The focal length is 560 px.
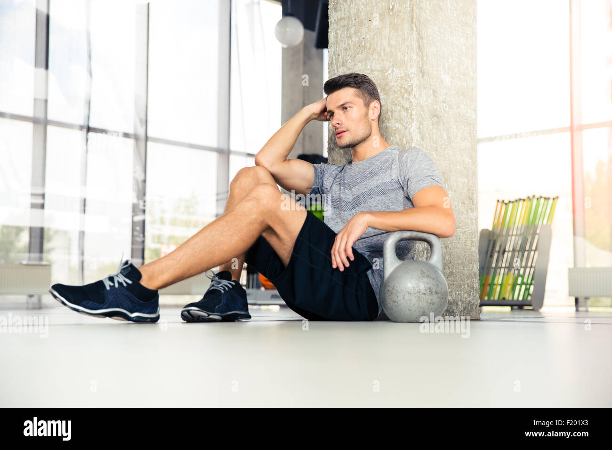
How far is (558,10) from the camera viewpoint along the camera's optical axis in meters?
6.73

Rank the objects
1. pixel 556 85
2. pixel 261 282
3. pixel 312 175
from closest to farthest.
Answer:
1. pixel 312 175
2. pixel 261 282
3. pixel 556 85

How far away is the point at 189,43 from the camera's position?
753 cm

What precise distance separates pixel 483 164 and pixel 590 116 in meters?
1.42

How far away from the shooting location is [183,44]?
7.47 m

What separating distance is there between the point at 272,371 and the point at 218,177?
7065mm

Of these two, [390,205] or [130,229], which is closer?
[390,205]

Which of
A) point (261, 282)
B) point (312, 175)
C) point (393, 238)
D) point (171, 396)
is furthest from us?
point (261, 282)

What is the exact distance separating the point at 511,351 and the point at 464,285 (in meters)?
1.51

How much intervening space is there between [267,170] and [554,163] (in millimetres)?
5632

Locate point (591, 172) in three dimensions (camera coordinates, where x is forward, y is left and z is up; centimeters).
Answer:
(633, -324, 60)

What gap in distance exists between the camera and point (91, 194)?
6461mm

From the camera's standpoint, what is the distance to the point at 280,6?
8.49m

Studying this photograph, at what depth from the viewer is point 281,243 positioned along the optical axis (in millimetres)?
1873

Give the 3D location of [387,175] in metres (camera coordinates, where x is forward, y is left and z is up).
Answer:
(2.05, -0.30, 0.18)

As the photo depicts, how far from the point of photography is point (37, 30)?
244 inches

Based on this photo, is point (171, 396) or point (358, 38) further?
point (358, 38)

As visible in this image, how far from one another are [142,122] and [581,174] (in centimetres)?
528

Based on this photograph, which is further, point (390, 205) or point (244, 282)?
point (244, 282)

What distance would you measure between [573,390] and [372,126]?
1652 mm

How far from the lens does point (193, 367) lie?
87cm

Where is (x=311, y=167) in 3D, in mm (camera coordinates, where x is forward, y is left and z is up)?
(2277, -24, 234)

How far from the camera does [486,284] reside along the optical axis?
4.54 m
